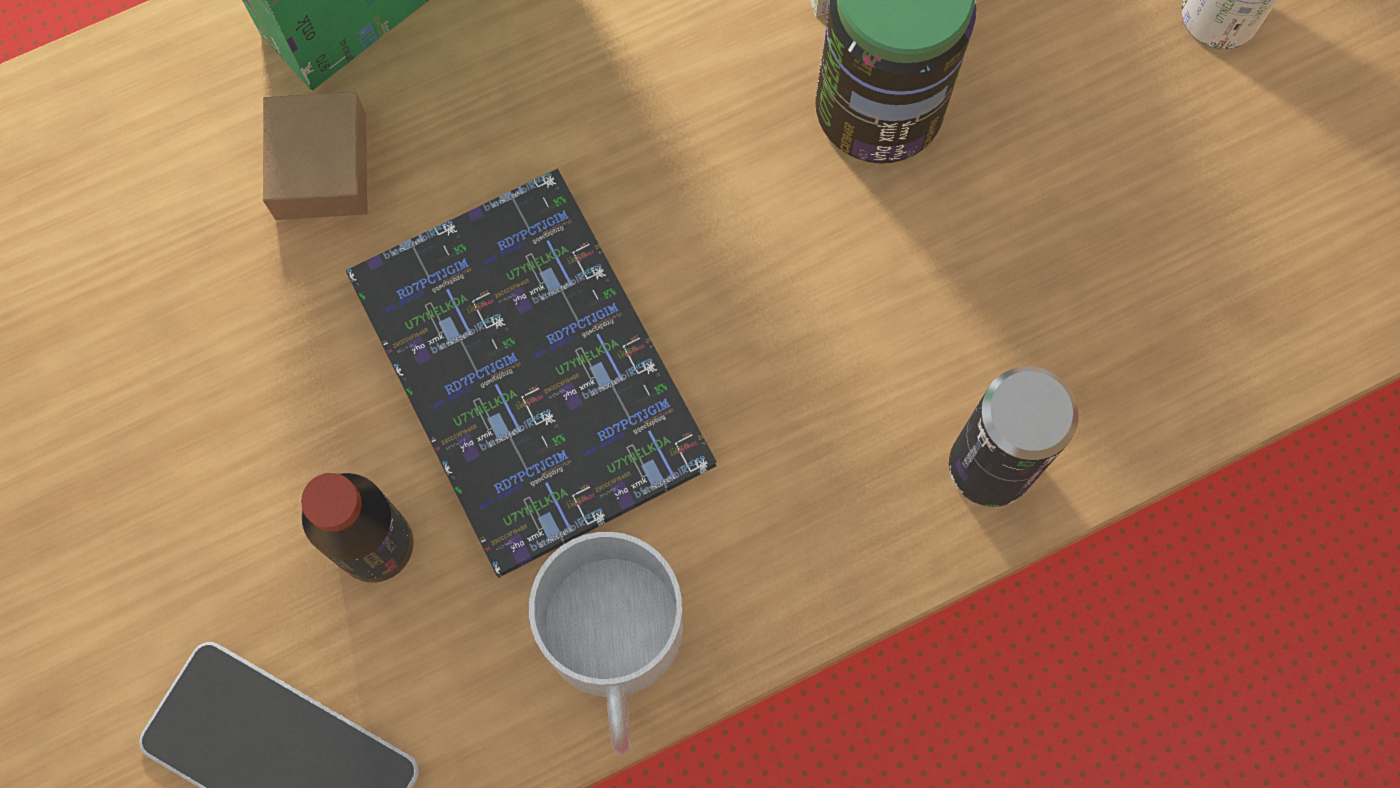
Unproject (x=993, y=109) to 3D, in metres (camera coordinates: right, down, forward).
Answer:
(0.195, -0.189, 1.098)

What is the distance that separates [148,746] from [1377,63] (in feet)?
2.949

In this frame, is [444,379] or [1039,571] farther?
[1039,571]

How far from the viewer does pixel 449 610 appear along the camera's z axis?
1008mm

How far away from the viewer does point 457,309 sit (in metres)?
1.047

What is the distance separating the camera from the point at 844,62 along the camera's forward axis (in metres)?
0.978

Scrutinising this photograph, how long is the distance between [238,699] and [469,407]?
22.2 cm

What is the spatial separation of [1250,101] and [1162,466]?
0.261 meters

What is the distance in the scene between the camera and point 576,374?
1.036 meters

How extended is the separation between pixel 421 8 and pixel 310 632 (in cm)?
42.3

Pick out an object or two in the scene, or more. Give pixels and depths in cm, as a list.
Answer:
- bottle [356, 526]: 91.0 cm
- box [314, 156]: 105.1 cm

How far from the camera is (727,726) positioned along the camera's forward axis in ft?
5.218

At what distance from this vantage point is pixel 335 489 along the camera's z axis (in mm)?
895

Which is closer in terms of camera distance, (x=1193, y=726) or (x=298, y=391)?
(x=298, y=391)

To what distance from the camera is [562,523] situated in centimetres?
101.0

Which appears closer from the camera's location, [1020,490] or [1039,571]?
[1020,490]

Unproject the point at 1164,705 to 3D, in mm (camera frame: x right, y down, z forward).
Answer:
(448, 300, 1596)

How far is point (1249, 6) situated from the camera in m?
1.050
